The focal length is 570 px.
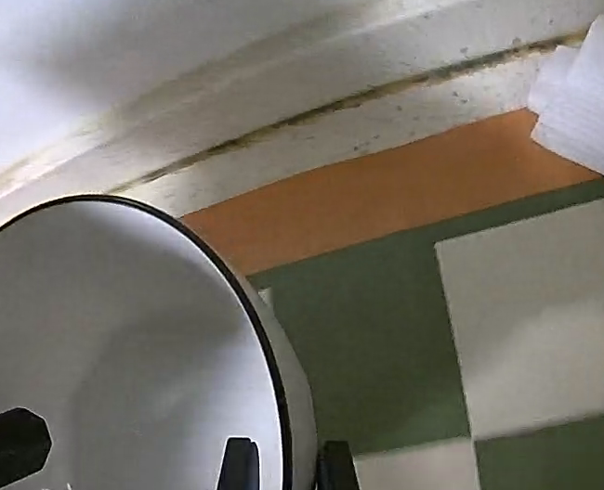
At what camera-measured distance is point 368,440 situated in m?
0.203

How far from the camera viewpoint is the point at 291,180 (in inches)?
9.85

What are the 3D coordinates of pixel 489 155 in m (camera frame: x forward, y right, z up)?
(0.216, 0.073, 0.036)

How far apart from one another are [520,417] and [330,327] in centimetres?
8.1

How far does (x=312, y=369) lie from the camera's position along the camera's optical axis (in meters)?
0.222

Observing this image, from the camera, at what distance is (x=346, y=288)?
225 millimetres

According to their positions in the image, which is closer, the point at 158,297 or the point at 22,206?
the point at 158,297

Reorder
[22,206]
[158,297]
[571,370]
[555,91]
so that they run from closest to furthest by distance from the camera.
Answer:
[158,297], [571,370], [555,91], [22,206]

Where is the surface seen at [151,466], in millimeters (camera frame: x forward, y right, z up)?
(155, -44, -64)

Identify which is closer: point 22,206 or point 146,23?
point 146,23

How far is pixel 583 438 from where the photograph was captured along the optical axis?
17.2 centimetres

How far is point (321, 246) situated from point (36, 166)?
0.151 meters

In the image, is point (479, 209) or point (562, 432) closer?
point (562, 432)

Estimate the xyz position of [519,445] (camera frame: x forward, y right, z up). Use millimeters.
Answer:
(180, 76, -67)

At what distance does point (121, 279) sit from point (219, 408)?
45 mm

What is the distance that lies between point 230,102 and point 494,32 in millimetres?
112

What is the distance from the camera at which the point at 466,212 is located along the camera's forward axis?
0.214 m

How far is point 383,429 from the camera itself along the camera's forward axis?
0.203 m

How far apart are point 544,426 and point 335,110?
15.5cm

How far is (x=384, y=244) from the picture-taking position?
224mm

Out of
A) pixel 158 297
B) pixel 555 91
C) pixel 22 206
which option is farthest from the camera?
pixel 22 206

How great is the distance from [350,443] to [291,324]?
0.053 meters

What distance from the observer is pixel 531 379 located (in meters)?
0.186
